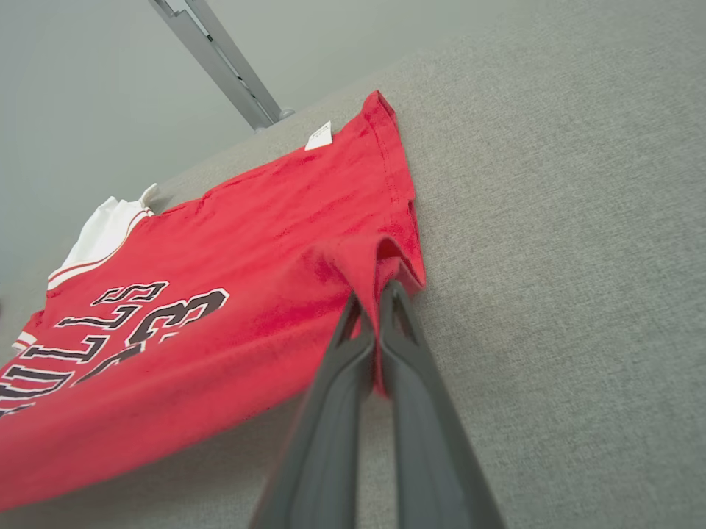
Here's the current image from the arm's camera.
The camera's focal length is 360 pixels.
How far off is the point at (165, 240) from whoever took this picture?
13.8 in
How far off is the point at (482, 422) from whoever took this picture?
6.3 in
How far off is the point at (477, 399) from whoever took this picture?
6.5 in
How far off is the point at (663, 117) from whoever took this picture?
7.9 in
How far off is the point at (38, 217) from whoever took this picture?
35.9 in
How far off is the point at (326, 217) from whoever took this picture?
10.5 in
